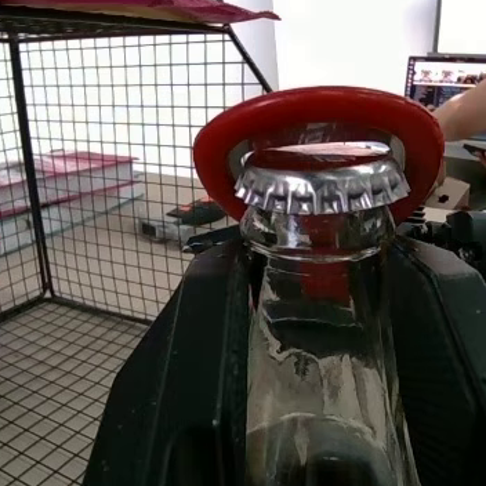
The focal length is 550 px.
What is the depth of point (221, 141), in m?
0.089
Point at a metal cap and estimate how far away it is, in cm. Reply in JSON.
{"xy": [329, 178], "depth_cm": 8.0}
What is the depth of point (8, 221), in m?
0.521
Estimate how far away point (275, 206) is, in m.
0.083
